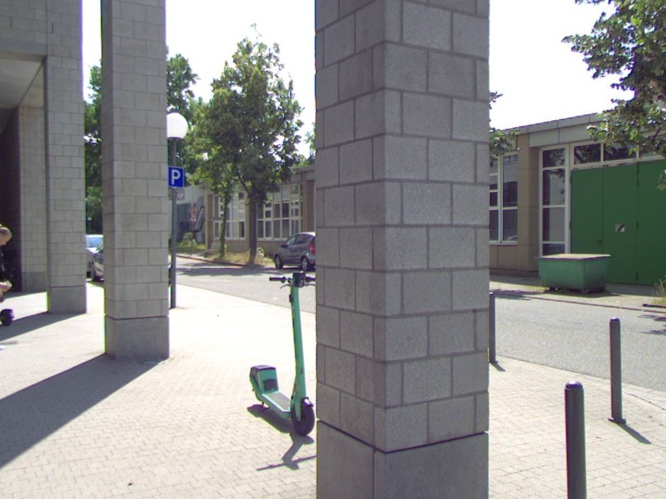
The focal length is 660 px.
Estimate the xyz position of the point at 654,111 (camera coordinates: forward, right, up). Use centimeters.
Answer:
(1507, 728, 302)

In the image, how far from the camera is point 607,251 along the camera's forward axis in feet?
65.7

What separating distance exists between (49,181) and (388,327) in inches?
269

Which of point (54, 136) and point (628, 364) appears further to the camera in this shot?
point (54, 136)

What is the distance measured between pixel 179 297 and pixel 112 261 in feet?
26.7

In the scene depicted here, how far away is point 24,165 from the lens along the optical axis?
669 inches

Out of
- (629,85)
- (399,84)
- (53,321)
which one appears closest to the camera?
(399,84)

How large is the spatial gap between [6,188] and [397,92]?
787 inches

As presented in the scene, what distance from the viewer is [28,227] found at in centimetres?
1706

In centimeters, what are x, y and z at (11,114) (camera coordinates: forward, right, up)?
(1818, -900, 362)

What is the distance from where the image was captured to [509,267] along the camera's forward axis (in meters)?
23.3

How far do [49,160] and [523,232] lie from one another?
50.5 ft

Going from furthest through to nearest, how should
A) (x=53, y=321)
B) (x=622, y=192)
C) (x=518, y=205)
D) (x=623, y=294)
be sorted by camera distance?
1. (x=518, y=205)
2. (x=622, y=192)
3. (x=623, y=294)
4. (x=53, y=321)

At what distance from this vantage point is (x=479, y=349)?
9450 mm

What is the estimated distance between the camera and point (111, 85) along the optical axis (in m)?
7.66

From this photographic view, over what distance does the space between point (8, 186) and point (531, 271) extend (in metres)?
16.7

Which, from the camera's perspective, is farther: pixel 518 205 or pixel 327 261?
pixel 518 205

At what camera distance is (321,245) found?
3453 mm

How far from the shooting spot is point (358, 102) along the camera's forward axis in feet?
10.4

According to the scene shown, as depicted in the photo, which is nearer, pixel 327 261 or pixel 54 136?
pixel 327 261

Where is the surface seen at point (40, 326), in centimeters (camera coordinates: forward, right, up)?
(1068, -480, -122)

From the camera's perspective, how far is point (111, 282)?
7.76 m

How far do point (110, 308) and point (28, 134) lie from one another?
1120 cm
